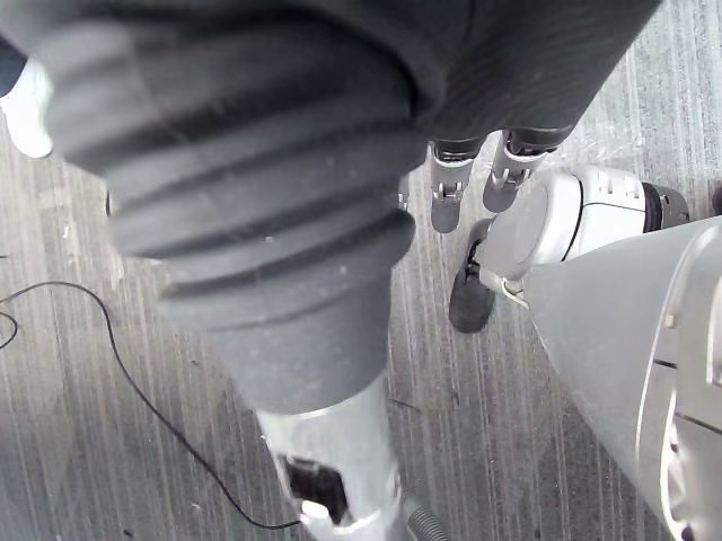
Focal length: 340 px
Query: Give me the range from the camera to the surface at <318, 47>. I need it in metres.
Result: 0.055 m
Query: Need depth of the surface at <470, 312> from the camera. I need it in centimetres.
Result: 59.2 cm
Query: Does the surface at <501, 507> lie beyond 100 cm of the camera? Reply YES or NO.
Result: NO
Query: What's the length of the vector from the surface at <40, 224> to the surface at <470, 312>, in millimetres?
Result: 1006 mm
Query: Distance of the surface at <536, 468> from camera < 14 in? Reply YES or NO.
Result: NO
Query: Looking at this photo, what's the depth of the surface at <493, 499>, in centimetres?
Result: 67.0 cm
